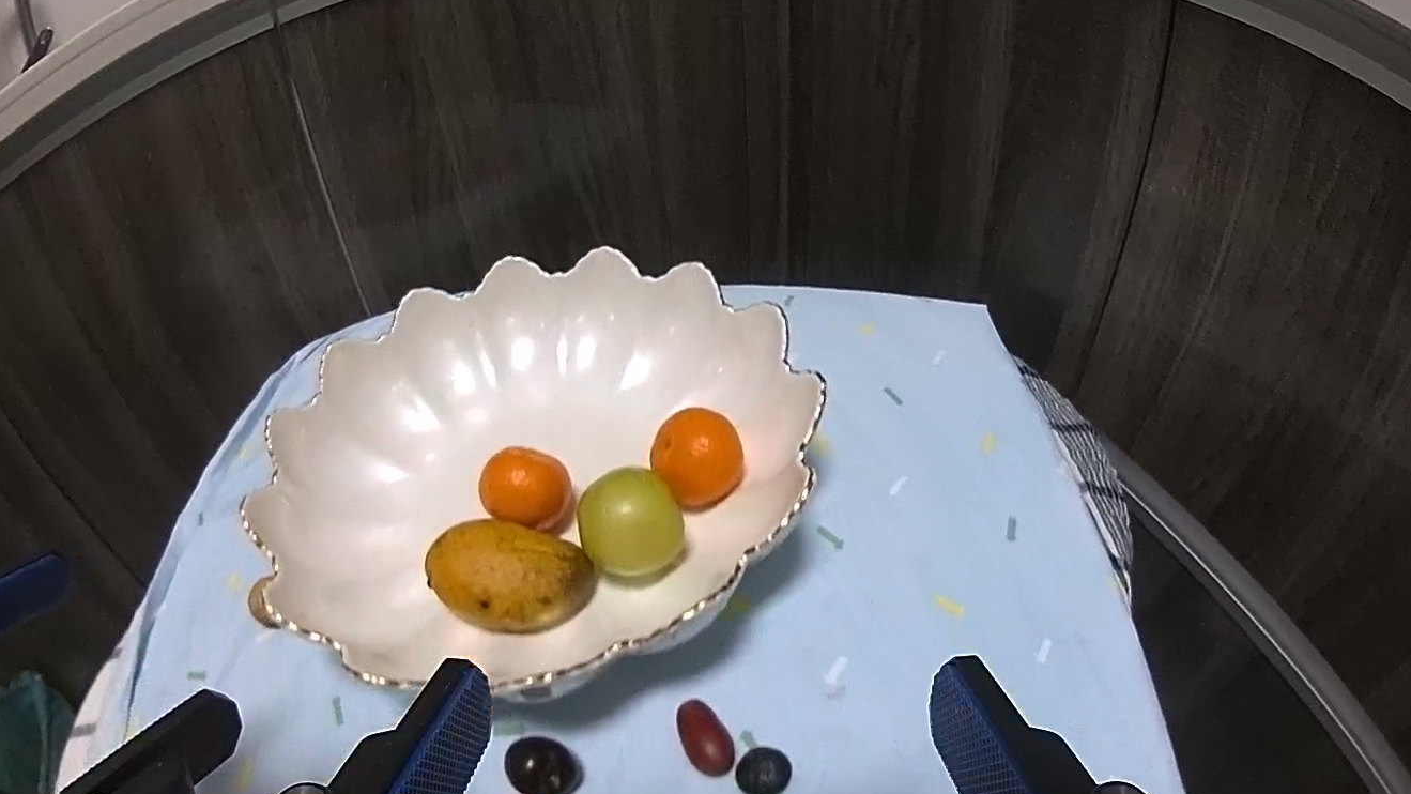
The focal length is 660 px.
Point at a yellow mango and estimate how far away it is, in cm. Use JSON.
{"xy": [507, 576], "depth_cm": 26.6}
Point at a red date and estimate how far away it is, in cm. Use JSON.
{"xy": [706, 737], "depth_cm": 24.0}
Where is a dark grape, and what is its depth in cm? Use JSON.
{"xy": [541, 766], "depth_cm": 22.6}
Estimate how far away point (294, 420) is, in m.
0.306
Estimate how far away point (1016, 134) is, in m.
0.369
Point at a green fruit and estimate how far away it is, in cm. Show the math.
Position in the image: (631, 520)
Edge pixels: (603, 475), (658, 579)
Size in the image = √((658 - 603)² + (579 - 475)²) = 118 px
Actual size ≈ 5.1 cm
Depth = focal length · actual size / size in the image = 660 · 5.1 / 118 = 28.5 cm
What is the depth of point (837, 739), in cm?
24.8
